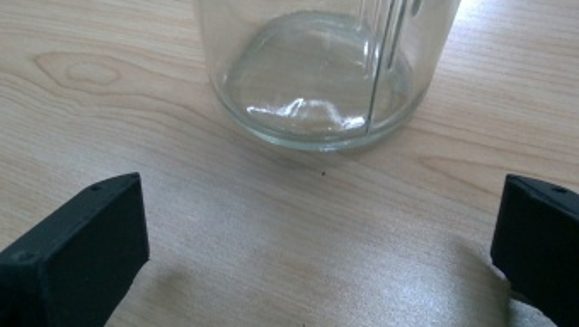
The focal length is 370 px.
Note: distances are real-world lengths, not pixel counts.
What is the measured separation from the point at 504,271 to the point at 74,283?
0.098m

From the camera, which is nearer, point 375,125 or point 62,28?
point 375,125

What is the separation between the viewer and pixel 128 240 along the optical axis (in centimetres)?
7.8

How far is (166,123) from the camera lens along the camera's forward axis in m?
0.138

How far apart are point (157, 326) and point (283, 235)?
0.042m

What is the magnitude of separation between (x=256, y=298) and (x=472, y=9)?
0.163m

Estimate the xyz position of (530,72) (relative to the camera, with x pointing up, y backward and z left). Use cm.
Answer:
(3.7, -14.9, -9.7)

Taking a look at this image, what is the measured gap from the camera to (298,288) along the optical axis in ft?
0.333

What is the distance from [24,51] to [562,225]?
207mm

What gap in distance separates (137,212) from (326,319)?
2.17 inches

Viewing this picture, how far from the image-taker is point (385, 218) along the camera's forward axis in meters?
0.113

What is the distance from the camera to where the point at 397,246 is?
0.108m

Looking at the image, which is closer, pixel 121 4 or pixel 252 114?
pixel 252 114

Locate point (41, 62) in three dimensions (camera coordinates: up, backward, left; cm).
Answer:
(4.5, -16.1, 10.9)

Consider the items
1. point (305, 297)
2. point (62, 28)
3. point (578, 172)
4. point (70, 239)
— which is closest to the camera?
point (70, 239)

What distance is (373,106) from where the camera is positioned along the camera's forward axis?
0.419ft

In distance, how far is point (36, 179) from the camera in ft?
0.411

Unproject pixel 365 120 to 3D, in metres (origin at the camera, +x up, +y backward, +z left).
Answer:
(0.015, -0.127, -0.026)

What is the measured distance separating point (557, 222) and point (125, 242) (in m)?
0.086

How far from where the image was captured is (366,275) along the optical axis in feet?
0.339

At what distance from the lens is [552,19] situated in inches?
6.65

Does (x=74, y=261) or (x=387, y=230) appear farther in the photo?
(x=387, y=230)

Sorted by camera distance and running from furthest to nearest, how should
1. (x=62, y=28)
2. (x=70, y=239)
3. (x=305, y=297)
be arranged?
1. (x=62, y=28)
2. (x=305, y=297)
3. (x=70, y=239)
